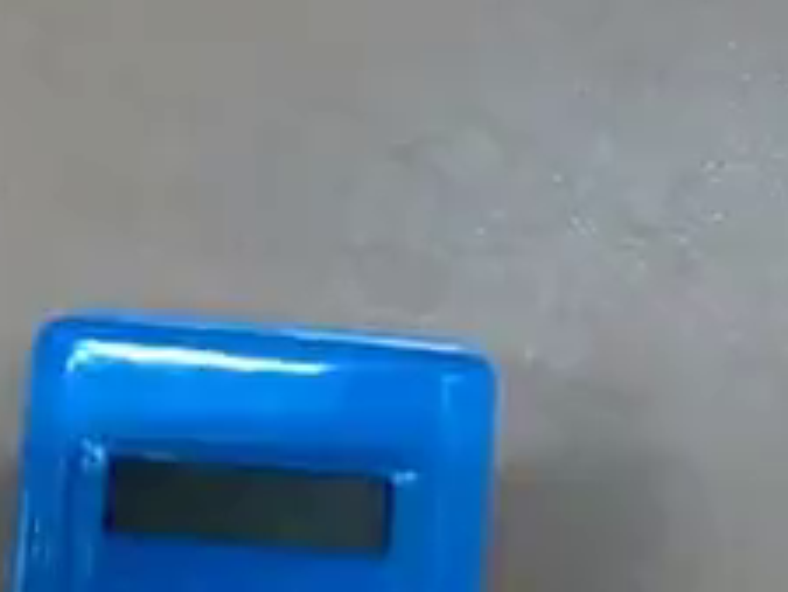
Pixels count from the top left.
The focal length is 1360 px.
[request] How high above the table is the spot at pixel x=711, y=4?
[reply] Approximately 0.000m
